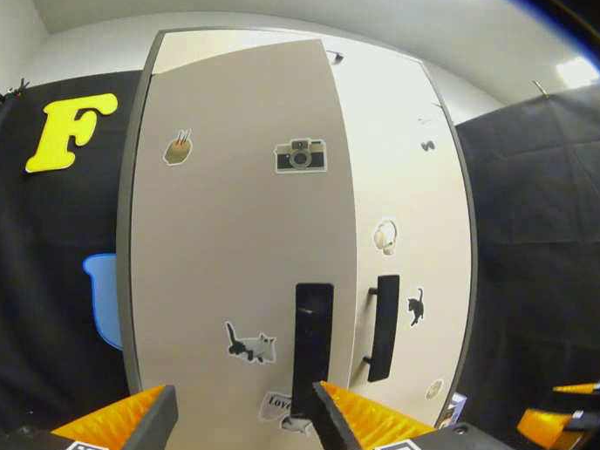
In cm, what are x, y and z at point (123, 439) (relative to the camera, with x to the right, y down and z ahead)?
(-6.3, 9.4, 5.9)

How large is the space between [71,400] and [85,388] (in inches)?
3.55

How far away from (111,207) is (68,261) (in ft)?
0.673

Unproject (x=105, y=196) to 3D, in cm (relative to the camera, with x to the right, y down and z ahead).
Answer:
(-51.0, -10.3, 61.2)

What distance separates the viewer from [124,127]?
672 millimetres

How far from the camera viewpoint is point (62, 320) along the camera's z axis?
495mm

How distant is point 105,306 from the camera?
544 millimetres

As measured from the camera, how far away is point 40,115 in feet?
1.842

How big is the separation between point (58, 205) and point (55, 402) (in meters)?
0.694

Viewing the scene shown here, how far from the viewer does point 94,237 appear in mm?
579

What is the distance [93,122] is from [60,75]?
1.278 feet

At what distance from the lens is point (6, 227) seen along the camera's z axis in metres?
0.464

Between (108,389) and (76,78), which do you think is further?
(76,78)

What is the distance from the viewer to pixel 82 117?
627 mm

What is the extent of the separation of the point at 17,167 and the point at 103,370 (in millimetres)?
768

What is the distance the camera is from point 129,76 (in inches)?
28.04

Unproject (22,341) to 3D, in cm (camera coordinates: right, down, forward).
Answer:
(-76.8, 35.8, 41.6)

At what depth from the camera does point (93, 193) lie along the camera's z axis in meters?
0.601

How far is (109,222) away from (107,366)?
0.454 meters

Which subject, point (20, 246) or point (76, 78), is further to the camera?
point (76, 78)
